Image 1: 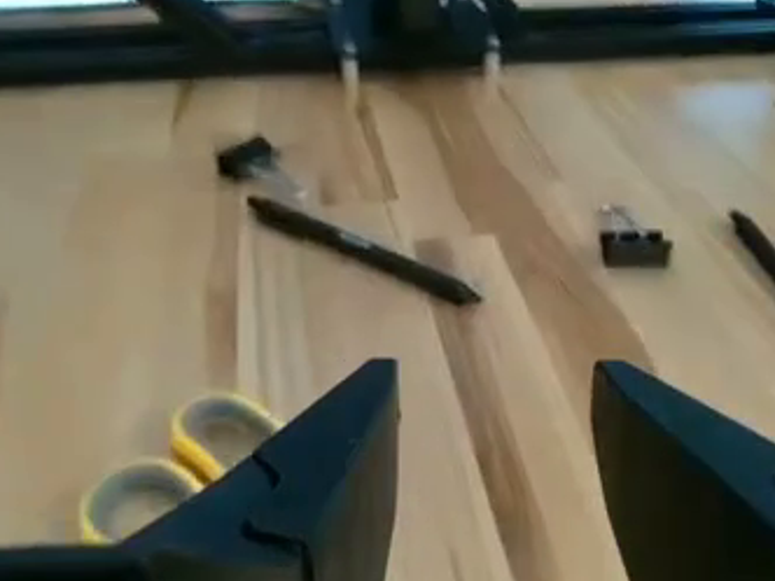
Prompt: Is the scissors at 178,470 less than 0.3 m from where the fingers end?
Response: Yes.

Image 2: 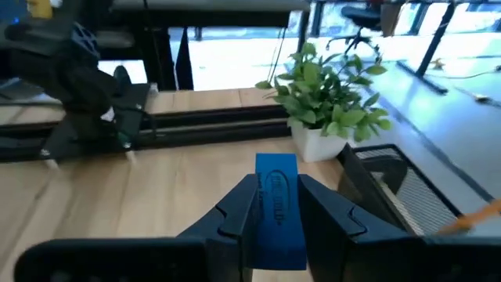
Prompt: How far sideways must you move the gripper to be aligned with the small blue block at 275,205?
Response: Left by 0.003 m.

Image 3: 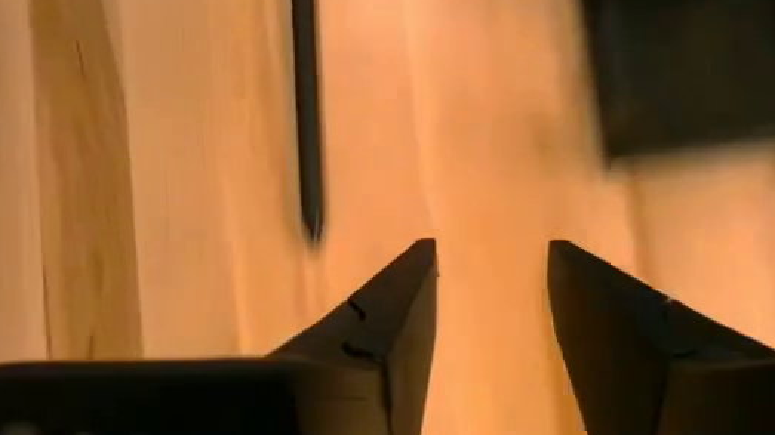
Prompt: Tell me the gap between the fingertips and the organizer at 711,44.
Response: Approximately 0.166 m.

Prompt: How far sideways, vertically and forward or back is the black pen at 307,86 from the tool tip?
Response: Left by 0.076 m, up by 0.018 m, forward by 0.118 m.

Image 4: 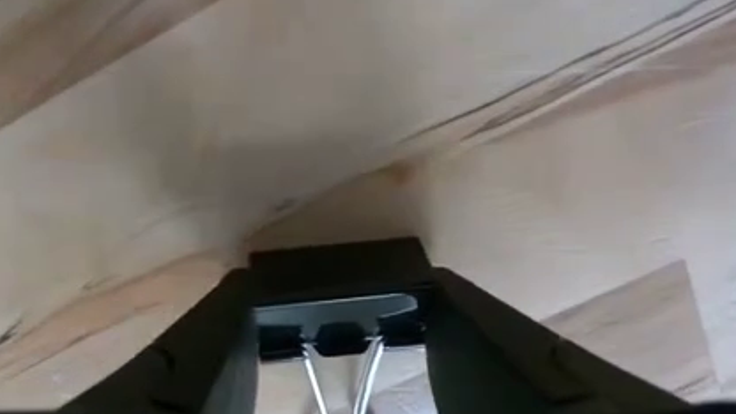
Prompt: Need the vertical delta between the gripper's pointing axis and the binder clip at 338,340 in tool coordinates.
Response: Down by 0.007 m.

